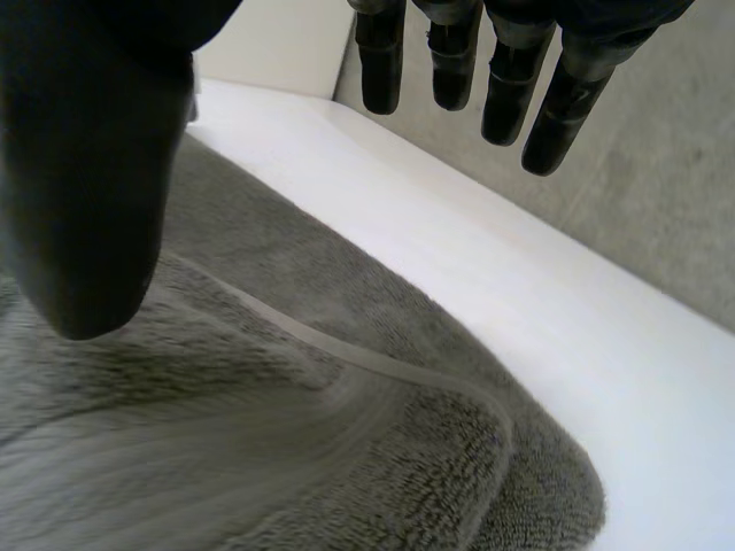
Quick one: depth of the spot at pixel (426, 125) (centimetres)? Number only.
79.5
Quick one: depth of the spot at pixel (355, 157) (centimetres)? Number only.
61.8
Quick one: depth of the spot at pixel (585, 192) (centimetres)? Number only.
60.0
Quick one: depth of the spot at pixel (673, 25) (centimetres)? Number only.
50.8
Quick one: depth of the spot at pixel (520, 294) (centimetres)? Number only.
41.4
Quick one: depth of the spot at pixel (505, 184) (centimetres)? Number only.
68.8
